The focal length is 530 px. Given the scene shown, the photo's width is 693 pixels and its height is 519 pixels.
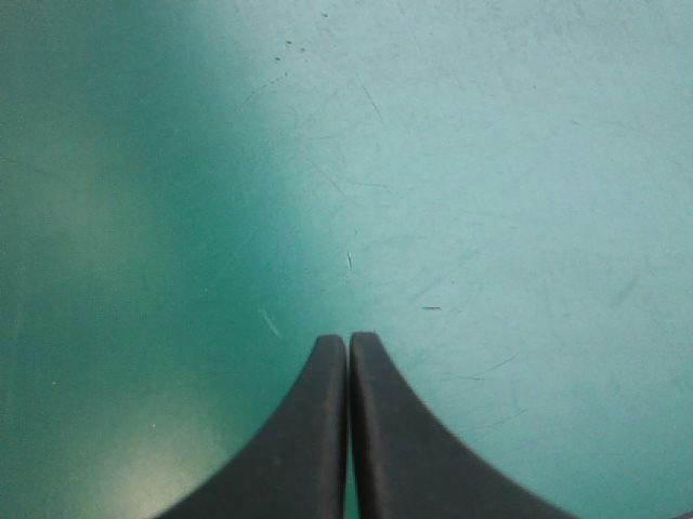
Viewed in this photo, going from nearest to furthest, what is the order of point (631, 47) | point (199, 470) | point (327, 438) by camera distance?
point (327, 438), point (199, 470), point (631, 47)

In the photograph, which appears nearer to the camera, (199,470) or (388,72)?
(199,470)

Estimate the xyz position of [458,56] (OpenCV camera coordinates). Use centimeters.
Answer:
(7.0, -10.7, 32.5)

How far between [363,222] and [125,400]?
0.157 meters

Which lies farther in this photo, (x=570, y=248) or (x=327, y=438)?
(x=570, y=248)

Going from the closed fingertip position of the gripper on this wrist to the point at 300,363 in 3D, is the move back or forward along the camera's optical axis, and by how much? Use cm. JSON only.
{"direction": "forward", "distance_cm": 15.9}

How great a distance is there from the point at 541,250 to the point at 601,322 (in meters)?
0.046

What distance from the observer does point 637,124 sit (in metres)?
0.302

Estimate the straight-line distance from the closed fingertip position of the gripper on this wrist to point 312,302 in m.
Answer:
0.169

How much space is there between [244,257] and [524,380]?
16.0cm

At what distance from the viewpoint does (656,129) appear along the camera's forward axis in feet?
0.985

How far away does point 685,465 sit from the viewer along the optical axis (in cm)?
25.0

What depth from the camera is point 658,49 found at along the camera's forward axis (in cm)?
31.5

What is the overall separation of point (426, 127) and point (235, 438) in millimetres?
200

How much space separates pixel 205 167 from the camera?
0.318 metres

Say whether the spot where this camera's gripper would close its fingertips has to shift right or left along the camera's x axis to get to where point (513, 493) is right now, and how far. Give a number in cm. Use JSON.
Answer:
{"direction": "right", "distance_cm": 1.8}

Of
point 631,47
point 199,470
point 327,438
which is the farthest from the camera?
point 631,47

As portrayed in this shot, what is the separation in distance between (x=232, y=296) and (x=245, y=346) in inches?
1.11

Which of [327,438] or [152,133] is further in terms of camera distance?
[152,133]

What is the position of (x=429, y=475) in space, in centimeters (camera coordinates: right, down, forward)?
(1.1, 3.0, 6.7)

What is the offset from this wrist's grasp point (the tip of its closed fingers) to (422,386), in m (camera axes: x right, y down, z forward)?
(0.039, 0.046, 0.150)

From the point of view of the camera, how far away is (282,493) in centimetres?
6.3

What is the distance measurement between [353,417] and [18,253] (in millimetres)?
282

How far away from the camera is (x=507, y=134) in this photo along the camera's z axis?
1.008 ft

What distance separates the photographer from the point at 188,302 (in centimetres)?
29.4

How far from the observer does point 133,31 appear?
351 millimetres

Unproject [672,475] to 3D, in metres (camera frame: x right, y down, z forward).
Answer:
(0.152, 0.112, 0.249)
